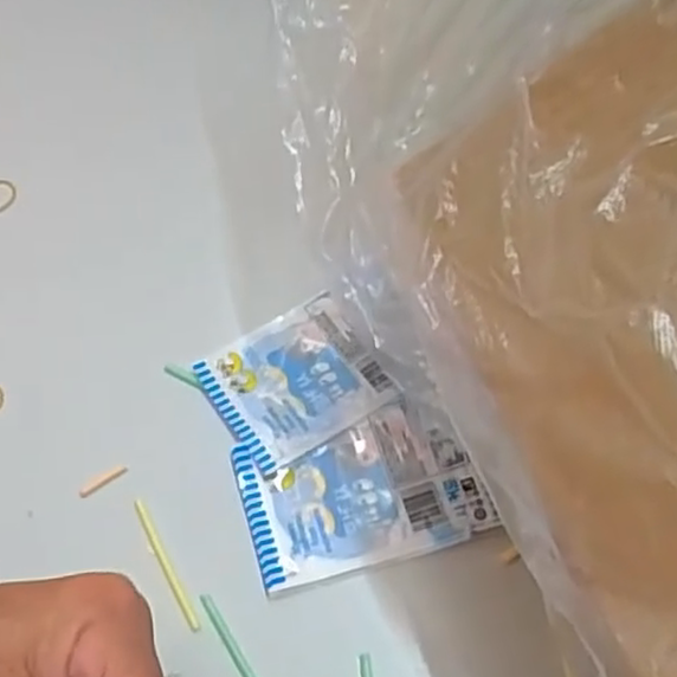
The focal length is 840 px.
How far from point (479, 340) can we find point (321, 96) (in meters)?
0.101

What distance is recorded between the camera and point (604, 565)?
21.9 cm

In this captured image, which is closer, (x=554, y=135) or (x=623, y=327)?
(x=623, y=327)

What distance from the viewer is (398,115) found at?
1.002 feet

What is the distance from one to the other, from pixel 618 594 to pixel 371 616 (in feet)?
0.455

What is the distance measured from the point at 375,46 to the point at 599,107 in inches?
3.62

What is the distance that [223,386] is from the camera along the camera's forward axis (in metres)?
0.377

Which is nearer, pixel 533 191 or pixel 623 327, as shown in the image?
pixel 623 327

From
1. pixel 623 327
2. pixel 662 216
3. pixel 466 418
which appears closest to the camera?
pixel 623 327

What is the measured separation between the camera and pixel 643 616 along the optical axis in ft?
0.690

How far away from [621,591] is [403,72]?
18.8cm

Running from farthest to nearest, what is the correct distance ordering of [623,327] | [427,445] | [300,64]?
[427,445]
[300,64]
[623,327]

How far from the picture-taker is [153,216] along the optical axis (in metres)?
0.613

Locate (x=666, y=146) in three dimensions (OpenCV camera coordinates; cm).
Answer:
(8.6, -5.0, 22.5)

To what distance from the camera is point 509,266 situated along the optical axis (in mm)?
227

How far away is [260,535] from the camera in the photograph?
0.349m

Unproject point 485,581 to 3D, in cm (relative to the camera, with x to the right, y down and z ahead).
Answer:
(6.0, 9.9, 33.8)

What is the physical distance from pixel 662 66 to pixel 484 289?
0.076 metres

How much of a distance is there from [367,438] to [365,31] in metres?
0.168

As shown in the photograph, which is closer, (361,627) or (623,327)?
(623,327)

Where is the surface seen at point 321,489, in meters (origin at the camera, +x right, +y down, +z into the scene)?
(-0.007, 0.065, 0.359)

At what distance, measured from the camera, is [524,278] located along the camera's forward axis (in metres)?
0.227

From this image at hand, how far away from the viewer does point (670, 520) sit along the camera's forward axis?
0.666 feet
